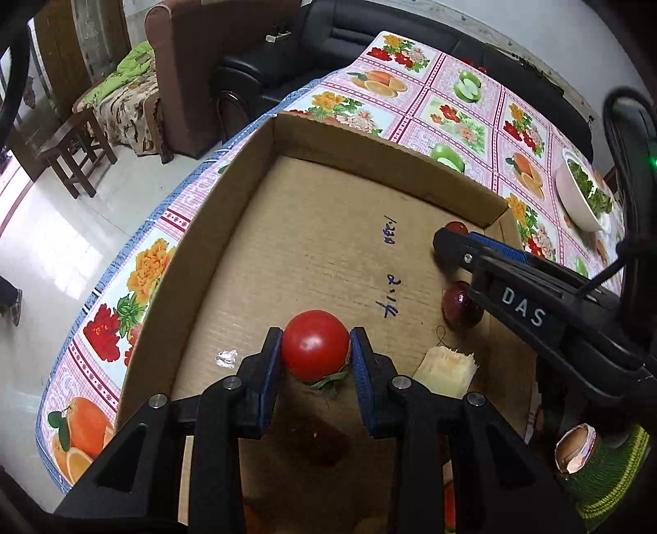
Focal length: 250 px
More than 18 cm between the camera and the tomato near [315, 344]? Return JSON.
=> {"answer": false}
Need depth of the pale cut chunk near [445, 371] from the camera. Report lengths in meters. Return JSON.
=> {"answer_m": 0.106}
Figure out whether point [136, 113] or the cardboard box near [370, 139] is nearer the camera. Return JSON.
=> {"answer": "cardboard box near [370, 139]"}
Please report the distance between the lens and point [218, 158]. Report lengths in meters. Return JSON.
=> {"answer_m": 0.189}
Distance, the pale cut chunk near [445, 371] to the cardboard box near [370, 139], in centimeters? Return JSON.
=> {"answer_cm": 15.3}
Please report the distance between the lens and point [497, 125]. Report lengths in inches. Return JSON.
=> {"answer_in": 10.6}
